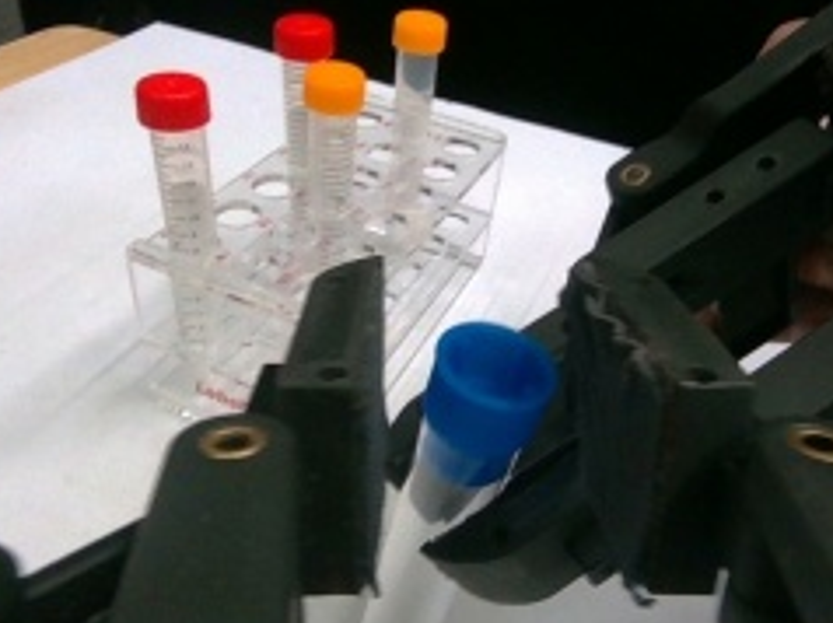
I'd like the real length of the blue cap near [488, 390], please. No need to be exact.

2 centimetres.

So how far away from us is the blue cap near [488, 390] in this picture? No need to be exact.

10 centimetres.

